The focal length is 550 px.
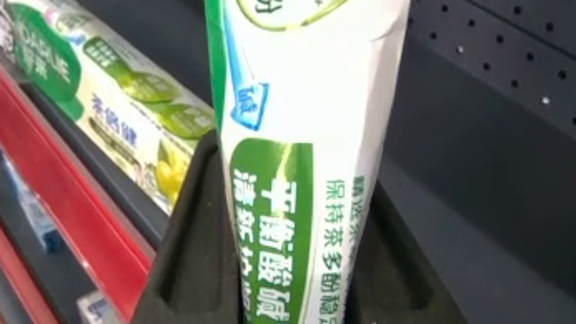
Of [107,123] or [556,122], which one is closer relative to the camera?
[107,123]

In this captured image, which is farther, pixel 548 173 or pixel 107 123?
pixel 548 173

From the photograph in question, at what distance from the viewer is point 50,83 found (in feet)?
1.075

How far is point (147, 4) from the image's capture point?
1.500 ft

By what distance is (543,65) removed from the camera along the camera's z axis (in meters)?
0.399

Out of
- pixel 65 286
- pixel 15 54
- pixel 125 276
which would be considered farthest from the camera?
pixel 65 286

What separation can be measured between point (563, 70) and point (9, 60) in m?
0.386

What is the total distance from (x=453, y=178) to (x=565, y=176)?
0.254ft

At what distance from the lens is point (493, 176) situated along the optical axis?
0.368m

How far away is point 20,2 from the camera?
12.68 inches

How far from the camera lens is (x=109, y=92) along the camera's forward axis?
282 mm

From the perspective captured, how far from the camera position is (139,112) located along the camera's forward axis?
0.269 meters

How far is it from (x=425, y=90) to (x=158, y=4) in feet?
0.766

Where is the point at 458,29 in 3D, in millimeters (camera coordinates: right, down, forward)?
(131, -104, 433)

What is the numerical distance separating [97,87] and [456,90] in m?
0.269

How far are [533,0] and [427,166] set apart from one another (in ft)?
0.460

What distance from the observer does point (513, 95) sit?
422 mm

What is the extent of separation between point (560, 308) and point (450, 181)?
3.80 inches

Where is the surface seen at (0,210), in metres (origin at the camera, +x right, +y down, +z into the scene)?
(-0.450, 0.076, 0.799)

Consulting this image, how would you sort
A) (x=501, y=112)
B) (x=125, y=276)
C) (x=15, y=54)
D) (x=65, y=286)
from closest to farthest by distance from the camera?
(x=125, y=276), (x=15, y=54), (x=501, y=112), (x=65, y=286)

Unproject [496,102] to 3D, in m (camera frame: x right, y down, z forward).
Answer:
(0.155, -0.045, 0.421)

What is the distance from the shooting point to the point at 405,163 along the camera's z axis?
0.366 m
